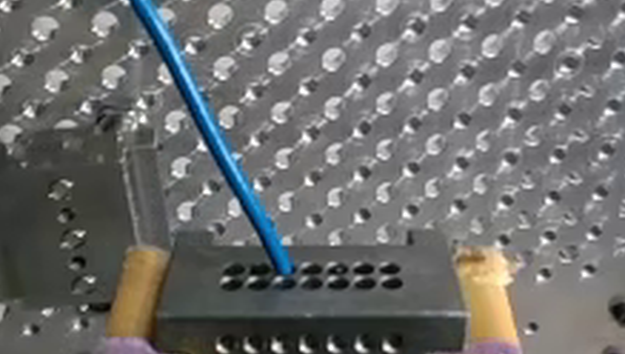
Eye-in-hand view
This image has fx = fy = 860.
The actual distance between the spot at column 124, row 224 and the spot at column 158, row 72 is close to 0.062 m.
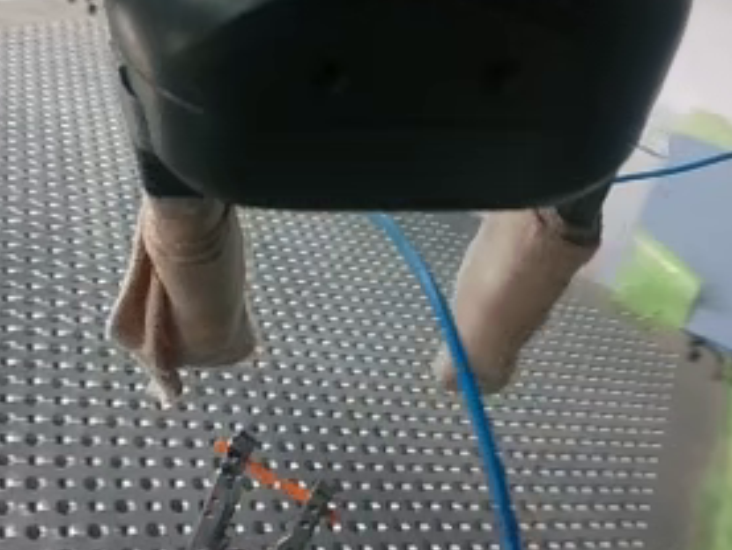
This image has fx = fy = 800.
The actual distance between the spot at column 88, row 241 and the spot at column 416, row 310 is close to 0.267 m.
